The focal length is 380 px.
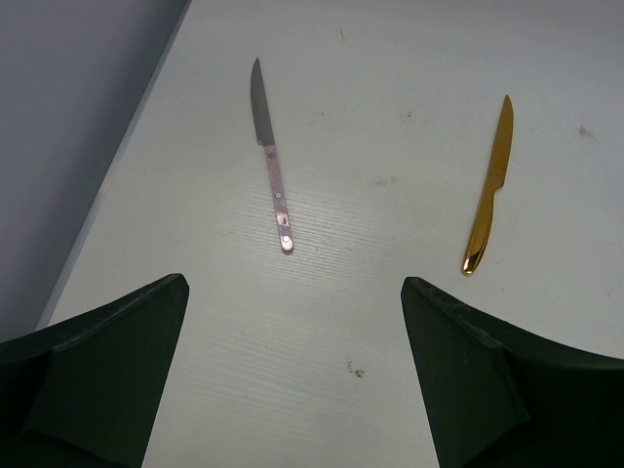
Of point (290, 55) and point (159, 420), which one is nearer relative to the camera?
point (159, 420)

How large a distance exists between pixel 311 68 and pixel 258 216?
0.189m

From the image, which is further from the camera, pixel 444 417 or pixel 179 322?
pixel 179 322

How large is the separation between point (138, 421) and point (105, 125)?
1.293 feet

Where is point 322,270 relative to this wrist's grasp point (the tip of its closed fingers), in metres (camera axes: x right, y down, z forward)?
(0.019, 0.011, 0.211)

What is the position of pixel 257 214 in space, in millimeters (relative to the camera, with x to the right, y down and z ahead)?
(-50, -25, 377)

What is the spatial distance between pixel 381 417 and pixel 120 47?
461 millimetres

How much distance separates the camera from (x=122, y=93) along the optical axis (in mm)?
427

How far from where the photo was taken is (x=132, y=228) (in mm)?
373

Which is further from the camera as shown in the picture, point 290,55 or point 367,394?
point 290,55

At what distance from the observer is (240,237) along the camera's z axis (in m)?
0.370

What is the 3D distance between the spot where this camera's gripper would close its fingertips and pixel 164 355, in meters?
0.053

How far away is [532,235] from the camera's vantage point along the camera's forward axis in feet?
1.218

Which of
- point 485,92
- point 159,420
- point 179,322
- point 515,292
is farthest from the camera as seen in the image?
point 485,92

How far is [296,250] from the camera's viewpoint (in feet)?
1.201

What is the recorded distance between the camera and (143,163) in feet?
1.298

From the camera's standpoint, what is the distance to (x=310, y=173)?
1.284 ft

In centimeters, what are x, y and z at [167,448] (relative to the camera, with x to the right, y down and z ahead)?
(-11.7, 17.3, 31.3)

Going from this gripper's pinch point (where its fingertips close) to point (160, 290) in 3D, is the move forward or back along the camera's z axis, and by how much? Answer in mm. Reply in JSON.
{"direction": "back", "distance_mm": 24}

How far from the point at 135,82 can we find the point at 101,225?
181 millimetres

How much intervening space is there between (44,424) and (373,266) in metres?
0.311

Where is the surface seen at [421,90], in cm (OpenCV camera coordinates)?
(12.7, -16.8, 42.4)

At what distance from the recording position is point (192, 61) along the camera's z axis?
436 millimetres

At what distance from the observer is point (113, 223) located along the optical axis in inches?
14.77

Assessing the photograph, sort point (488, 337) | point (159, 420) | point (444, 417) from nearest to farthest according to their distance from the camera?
1. point (488, 337)
2. point (444, 417)
3. point (159, 420)

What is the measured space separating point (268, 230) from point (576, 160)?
1.085 feet

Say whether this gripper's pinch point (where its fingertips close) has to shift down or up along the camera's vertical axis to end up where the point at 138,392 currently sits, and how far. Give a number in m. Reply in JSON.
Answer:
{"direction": "down", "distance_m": 0.027}
